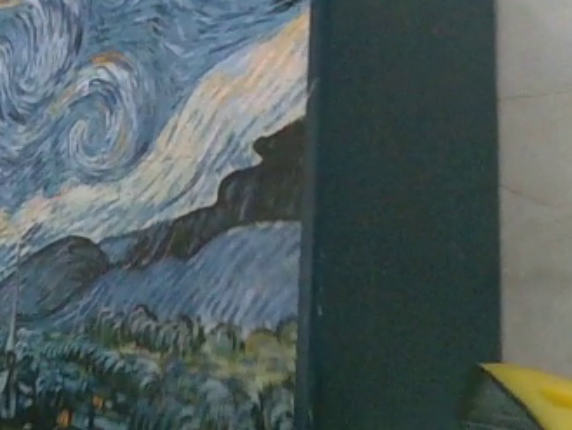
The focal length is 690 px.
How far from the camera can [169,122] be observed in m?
0.116

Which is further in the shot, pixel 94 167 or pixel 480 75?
pixel 480 75

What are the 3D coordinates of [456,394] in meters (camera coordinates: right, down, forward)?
(0.030, 0.032, 0.130)

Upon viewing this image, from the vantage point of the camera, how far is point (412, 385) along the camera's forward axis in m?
0.116

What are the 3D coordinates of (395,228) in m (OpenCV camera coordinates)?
(0.017, 0.002, 0.115)

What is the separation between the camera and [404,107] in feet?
0.392

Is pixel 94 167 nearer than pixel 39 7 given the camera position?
Yes

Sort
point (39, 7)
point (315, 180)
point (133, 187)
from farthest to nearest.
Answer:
point (39, 7) > point (133, 187) > point (315, 180)

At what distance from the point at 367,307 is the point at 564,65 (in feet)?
0.275

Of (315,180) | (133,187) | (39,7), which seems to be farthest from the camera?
(39,7)

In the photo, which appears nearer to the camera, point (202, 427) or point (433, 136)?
point (202, 427)

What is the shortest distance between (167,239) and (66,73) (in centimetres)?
4.9

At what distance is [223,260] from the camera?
0.346 ft

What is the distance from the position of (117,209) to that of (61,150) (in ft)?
0.077

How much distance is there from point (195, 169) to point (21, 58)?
0.221ft

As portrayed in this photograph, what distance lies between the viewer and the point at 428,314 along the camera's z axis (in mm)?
123

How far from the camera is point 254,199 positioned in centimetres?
10.3

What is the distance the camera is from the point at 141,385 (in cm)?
11.3

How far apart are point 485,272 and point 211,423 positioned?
72 millimetres

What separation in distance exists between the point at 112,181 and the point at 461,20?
0.080 metres

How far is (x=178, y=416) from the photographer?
0.350ft

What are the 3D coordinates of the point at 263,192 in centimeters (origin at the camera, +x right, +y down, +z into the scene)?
(-0.4, -0.3, 10.2)

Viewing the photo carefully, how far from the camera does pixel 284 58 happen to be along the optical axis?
10.3 cm
